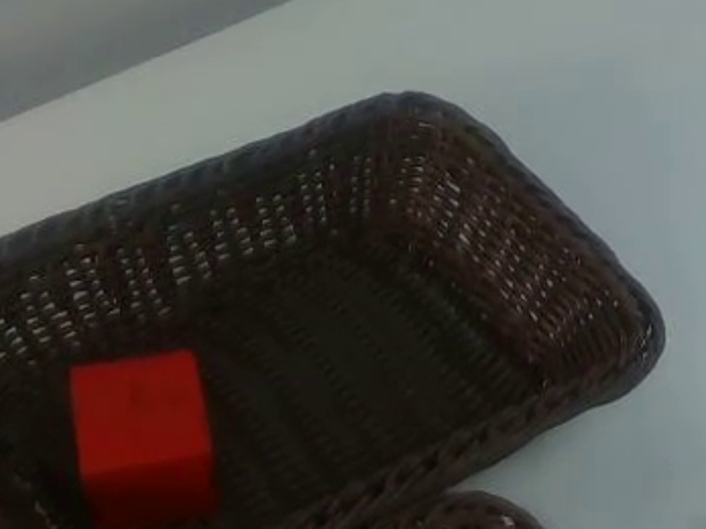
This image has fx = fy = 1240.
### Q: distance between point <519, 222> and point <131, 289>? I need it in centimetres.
17.7 centimetres

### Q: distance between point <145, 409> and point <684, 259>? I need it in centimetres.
29.9 centimetres

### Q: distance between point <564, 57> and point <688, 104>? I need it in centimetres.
7.6 centimetres

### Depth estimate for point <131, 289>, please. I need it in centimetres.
55.7 centimetres

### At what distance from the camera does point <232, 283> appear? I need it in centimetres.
58.4 centimetres

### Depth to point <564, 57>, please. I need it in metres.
0.737 metres

